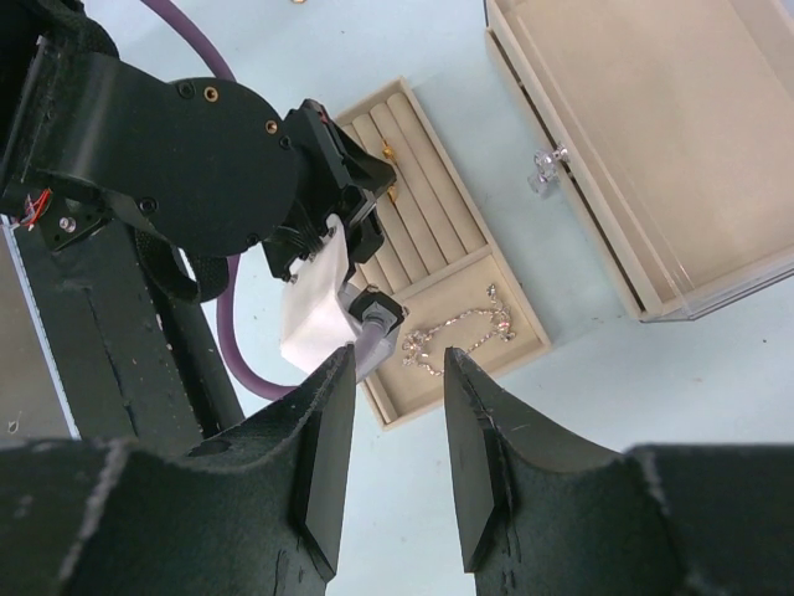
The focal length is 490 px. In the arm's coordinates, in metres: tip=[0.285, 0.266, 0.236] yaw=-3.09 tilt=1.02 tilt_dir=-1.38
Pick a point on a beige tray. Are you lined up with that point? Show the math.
Beige tray: at (439, 260)
Spot straight below the gripper: (467, 355)
Offset right in the picture ≈ -0.017 m
Offset up in the picture ≈ 0.069 m
Picture right, in the arm's axes = (cos(yaw), sin(yaw)) = (cos(-3.09), sin(-3.09)) = (-0.999, -0.052)
Picture up, in the arm's axes = (-sin(yaw), cos(yaw)) = (0.052, -0.999)
Move = offset right × picture right + offset up × picture up = -0.017 × (-0.999, -0.052) + 0.069 × (0.052, -0.999) = (0.021, -0.068) m
Target = tip + move = (0.285, 0.266) + (0.021, -0.068) = (0.306, 0.198) m
Distance to move = √(0.021² + (-0.068)²) = 0.071 m
Lined up (within 0.02 m)? 0.071 ≥ 0.02, so no
